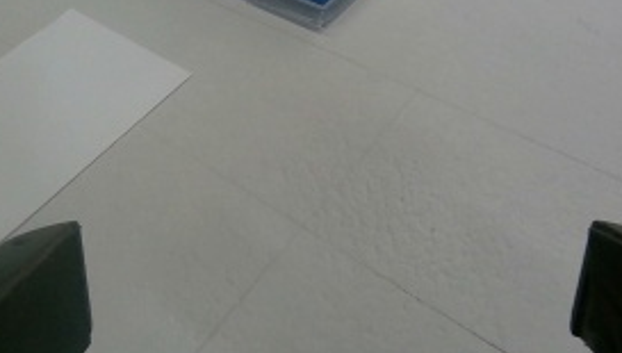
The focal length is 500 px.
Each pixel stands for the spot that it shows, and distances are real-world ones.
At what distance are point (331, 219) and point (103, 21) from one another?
0.19 metres

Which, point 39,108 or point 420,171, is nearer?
point 420,171

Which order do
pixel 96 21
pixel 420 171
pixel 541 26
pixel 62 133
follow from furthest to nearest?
1. pixel 96 21
2. pixel 541 26
3. pixel 62 133
4. pixel 420 171

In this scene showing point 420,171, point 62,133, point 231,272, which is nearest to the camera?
point 231,272

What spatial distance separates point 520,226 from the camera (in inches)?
7.89

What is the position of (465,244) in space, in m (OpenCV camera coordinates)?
(0.061, 0.027, 0.197)

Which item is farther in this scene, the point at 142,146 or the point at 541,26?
the point at 541,26

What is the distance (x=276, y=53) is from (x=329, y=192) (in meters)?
0.09

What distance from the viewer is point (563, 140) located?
0.22 meters

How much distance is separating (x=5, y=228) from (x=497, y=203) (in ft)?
0.70

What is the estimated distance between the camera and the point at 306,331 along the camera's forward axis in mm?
179

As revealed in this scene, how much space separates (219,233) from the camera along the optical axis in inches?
8.01

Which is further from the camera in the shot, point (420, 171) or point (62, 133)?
point (62, 133)

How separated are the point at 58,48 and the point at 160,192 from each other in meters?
0.13

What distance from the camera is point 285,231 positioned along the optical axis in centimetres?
20.3

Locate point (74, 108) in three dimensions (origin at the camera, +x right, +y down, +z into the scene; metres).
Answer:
(-0.122, -0.035, 0.251)

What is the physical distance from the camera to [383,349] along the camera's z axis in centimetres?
17.4

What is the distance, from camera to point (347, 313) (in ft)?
0.60

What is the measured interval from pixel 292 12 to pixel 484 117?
11.9 centimetres

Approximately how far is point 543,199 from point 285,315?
0.378ft

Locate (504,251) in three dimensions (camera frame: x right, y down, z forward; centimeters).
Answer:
(7.5, 2.9, 19.4)

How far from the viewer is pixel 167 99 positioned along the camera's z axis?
25.0cm

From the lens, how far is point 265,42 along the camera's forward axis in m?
0.27
